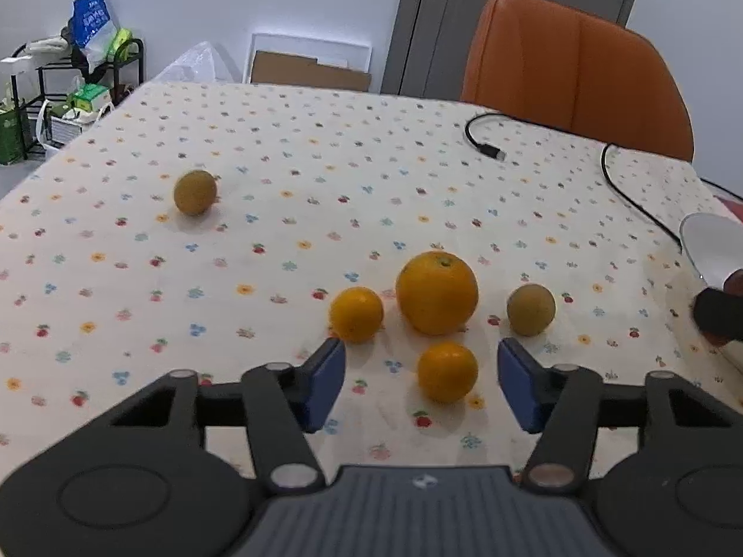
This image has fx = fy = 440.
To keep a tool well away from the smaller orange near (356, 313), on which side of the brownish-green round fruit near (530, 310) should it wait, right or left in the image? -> right
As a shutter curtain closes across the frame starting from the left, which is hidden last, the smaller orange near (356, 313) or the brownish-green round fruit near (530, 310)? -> the brownish-green round fruit
